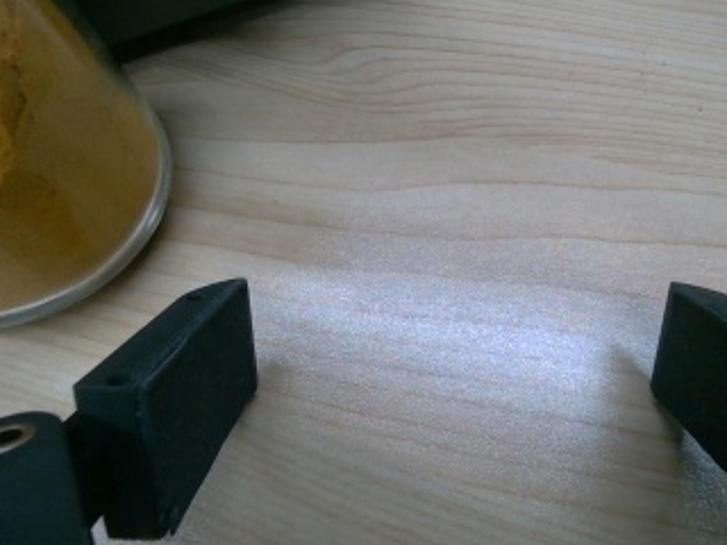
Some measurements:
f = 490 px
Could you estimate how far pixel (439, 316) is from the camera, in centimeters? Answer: The depth is 8.2cm.
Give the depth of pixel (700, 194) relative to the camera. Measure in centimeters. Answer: I'd say 9.1cm.
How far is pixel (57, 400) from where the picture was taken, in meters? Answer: Approximately 0.080m.
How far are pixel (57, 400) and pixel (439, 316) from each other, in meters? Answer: Around 0.061m.
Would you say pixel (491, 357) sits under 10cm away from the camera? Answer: Yep.
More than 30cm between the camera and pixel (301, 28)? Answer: Nope.
